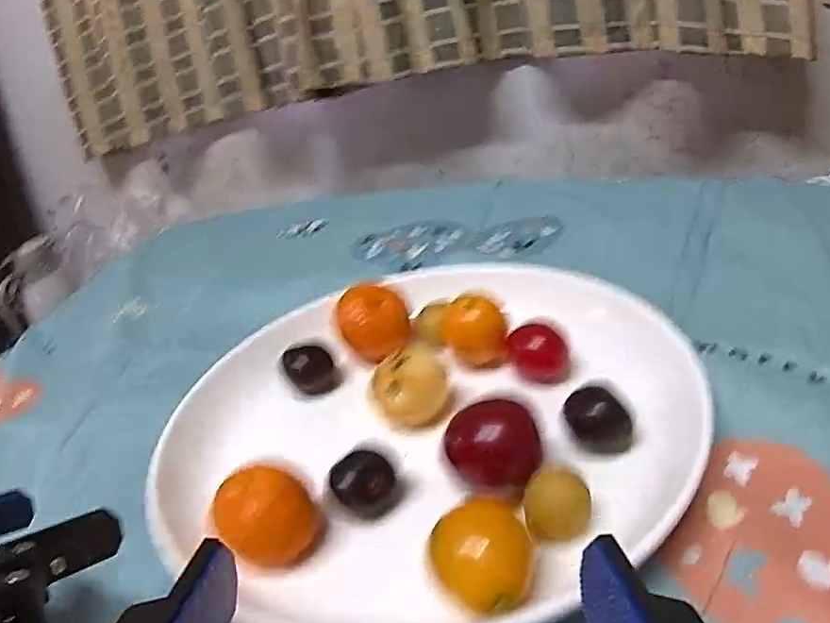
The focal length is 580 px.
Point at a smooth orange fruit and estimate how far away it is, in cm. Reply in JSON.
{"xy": [265, 513], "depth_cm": 21.4}
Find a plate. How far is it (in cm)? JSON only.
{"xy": [364, 598], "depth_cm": 21.0}
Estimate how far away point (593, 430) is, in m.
0.232
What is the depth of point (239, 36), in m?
0.831
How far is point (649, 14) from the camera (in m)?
0.696
